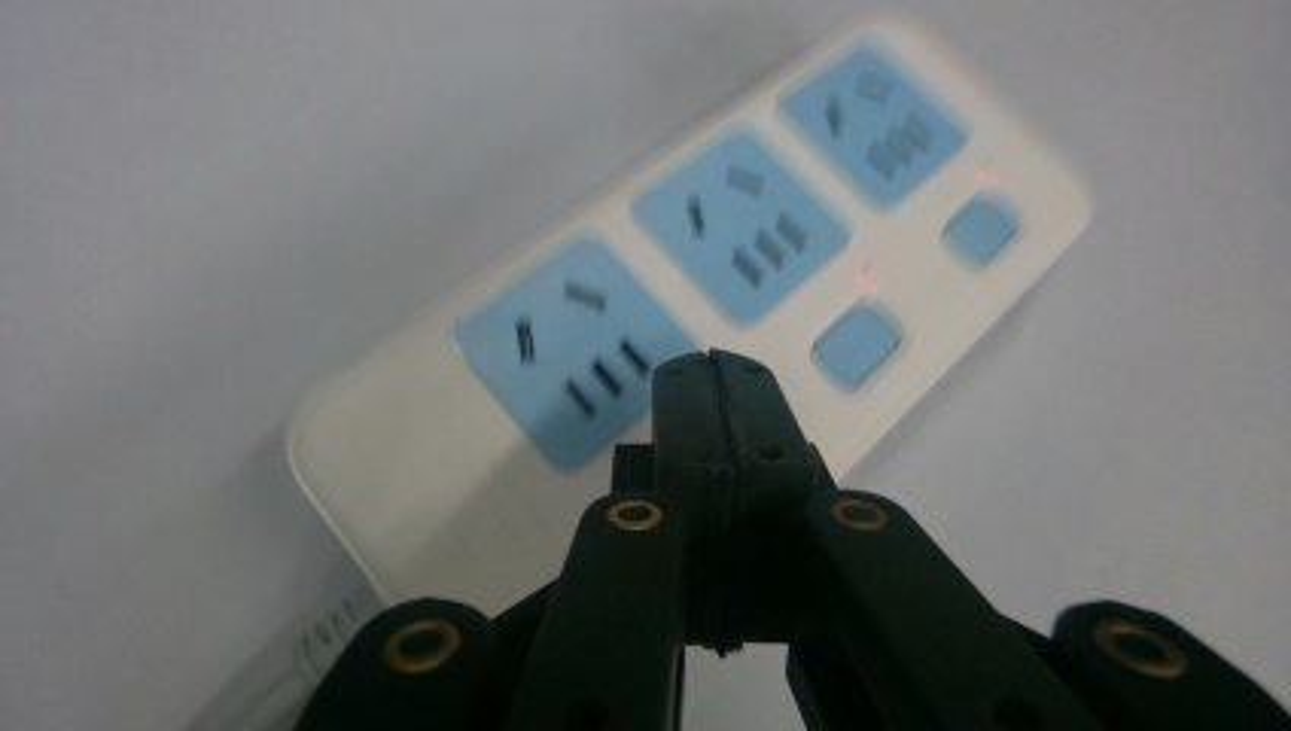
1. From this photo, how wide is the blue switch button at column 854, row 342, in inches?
0.5 in.
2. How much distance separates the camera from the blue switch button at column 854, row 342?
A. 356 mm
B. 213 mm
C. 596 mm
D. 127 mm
D
